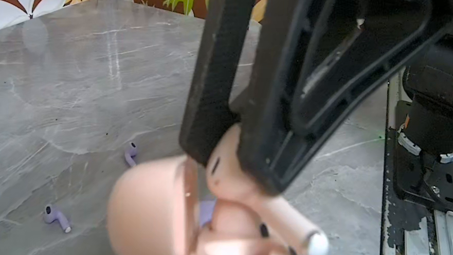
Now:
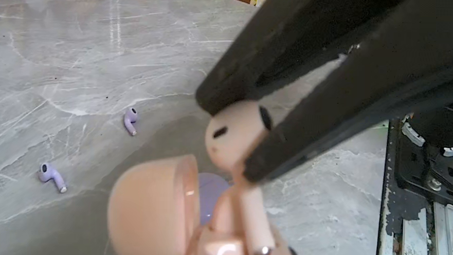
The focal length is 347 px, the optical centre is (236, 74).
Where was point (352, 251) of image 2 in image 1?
out of view
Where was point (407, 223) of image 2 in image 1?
[408, 234]
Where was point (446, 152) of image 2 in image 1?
[442, 159]
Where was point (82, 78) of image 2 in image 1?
[82, 117]
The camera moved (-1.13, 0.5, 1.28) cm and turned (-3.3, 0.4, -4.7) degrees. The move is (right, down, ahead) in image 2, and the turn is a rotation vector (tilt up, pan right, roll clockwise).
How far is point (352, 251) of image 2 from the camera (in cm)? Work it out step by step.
In image 1: out of view, so can't triangulate
Depth by eye ≈ 30.3 cm
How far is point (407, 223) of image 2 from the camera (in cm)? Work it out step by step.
In image 1: (408, 234)
Lens distortion: small, but non-square pixels can throw off triangulation
Depth by eye ≈ 33.7 cm
